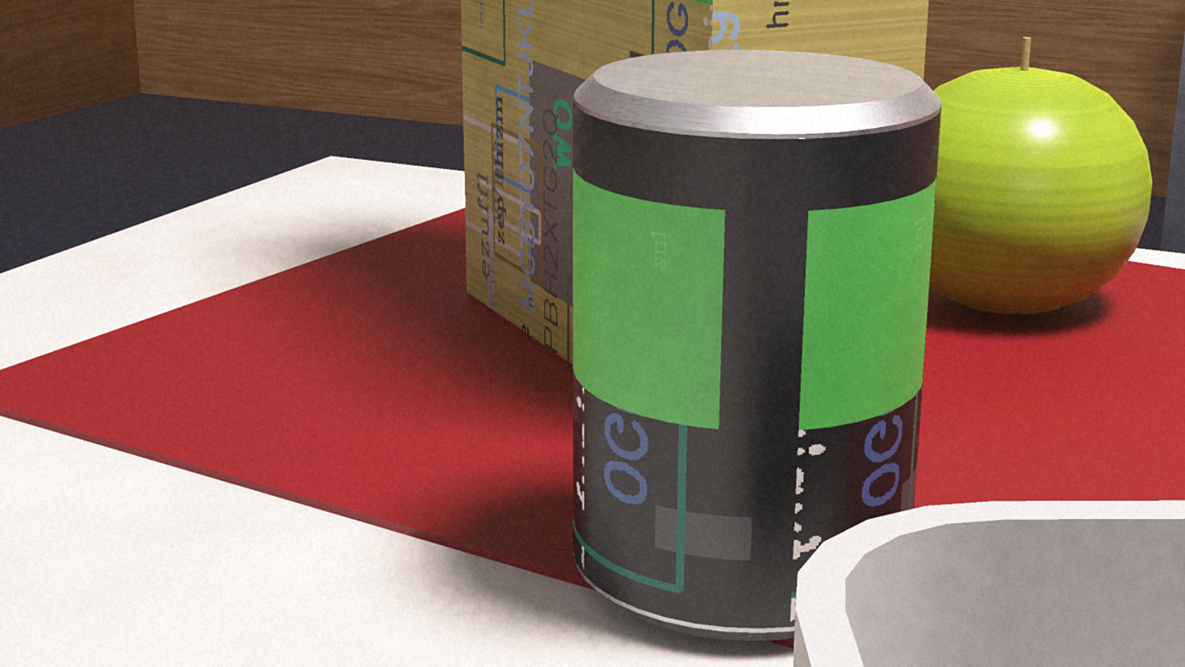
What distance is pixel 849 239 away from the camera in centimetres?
32.6

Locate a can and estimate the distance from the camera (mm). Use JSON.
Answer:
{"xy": [744, 323], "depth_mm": 328}

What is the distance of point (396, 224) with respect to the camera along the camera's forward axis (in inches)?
26.59

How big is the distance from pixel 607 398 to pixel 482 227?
21.9 cm

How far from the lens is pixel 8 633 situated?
1.184ft

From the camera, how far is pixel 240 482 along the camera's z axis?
43.3cm

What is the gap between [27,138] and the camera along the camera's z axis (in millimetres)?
4431

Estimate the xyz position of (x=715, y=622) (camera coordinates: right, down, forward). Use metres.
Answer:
(0.025, 0.058, 0.349)

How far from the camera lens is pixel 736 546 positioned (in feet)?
1.126

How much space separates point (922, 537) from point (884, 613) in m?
0.014

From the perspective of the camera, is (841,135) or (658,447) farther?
(658,447)

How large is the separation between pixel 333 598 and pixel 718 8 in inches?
6.45

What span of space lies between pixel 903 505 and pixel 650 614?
5.7 cm

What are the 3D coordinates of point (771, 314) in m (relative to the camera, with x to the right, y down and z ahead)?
(0.034, -0.004, 0.327)

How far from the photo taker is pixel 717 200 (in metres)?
0.322

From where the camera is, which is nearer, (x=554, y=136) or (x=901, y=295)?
(x=901, y=295)

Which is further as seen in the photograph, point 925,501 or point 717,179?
point 925,501

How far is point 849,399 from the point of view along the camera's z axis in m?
0.337
